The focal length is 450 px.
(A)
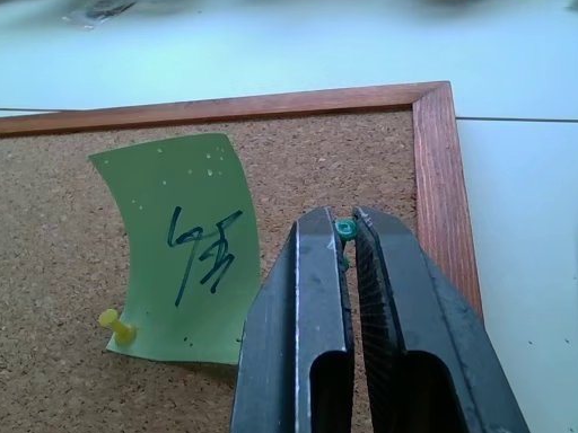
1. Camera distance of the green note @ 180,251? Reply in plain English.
The distance between the camera and the green note @ 180,251 comes out to 150 mm.
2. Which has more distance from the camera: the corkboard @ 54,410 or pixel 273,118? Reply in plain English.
As for pixel 273,118 and the corkboard @ 54,410, the farther away is pixel 273,118.
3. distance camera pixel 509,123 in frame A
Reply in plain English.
Pixel 509,123 in frame A appears at a camera distance of 199 mm.
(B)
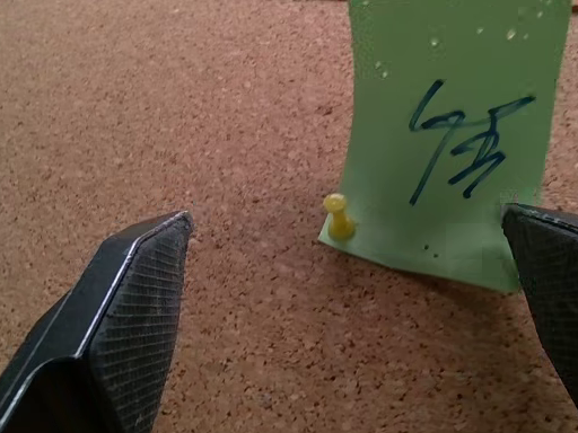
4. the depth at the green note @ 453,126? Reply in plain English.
The green note @ 453,126 has a depth from the camera of 106 mm.
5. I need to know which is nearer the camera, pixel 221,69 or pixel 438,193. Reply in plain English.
Of pixel 221,69 and pixel 438,193, nearest the camera position is pixel 438,193.
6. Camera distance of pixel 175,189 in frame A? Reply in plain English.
Looking through the camera, pixel 175,189 in frame A is about 145 mm away.
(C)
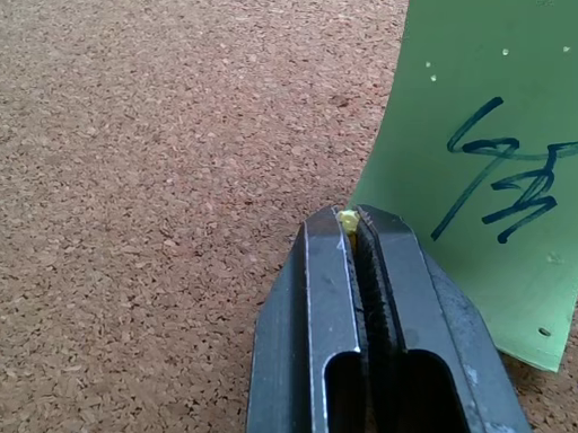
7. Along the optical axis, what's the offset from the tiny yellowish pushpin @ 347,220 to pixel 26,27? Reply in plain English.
Behind the tiny yellowish pushpin @ 347,220, at a greater camera distance, sits pixel 26,27, by 72 mm.
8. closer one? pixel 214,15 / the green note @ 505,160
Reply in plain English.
From the camera's viewpoint, the closer of pixel 214,15 and the green note @ 505,160 is the green note @ 505,160.
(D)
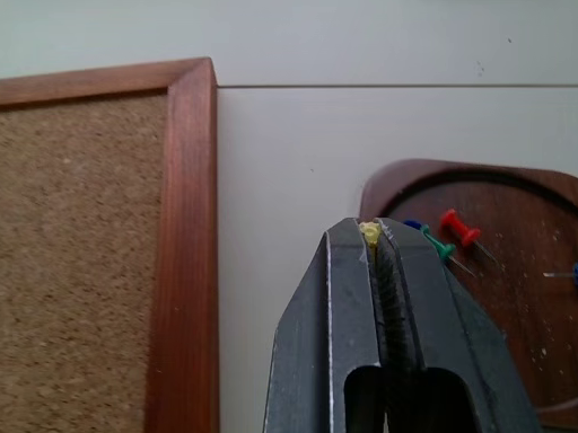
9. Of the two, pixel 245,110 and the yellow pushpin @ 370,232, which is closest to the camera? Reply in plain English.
Checking pixel 245,110 against the yellow pushpin @ 370,232, the one with less depth is the yellow pushpin @ 370,232.
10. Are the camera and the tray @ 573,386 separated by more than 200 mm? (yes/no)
No
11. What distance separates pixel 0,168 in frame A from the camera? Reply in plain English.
From the lens, pixel 0,168 in frame A is about 242 mm away.
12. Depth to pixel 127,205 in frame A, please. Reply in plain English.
The estimated depth of pixel 127,205 in frame A from the camera is 149 mm.
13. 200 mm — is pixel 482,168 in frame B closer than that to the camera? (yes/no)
Yes
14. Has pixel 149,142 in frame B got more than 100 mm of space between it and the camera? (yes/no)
Yes
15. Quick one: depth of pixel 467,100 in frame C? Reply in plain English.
Measured from the camera, pixel 467,100 in frame C is 93 mm away.
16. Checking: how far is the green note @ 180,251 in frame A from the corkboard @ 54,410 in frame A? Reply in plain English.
The estimated distance from the corkboard @ 54,410 in frame A to the green note @ 180,251 in frame A is 61 mm.
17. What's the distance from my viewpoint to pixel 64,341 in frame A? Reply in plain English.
Pixel 64,341 in frame A appears at a camera distance of 157 mm.
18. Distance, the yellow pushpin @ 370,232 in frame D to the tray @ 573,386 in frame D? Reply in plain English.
The Euclidean distance from the yellow pushpin @ 370,232 in frame D to the tray @ 573,386 in frame D measures 101 mm.
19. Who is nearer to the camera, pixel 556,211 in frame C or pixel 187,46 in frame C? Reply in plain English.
In the comparison between pixel 556,211 in frame C and pixel 187,46 in frame C, the closer to the camera is pixel 556,211 in frame C.
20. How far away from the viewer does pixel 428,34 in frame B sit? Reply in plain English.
The camera sees pixel 428,34 in frame B at a depth of 101 mm.
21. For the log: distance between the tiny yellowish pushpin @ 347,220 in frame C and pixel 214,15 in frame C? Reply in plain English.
Between the tiny yellowish pushpin @ 347,220 in frame C and pixel 214,15 in frame C, the distance is 109 mm.
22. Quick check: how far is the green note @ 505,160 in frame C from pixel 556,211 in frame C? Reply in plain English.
As the crow flies, the green note @ 505,160 in frame C to pixel 556,211 in frame C is 14 mm.
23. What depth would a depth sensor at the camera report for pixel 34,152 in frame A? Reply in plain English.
From where the picture was taken, pixel 34,152 in frame A is about 246 mm away.
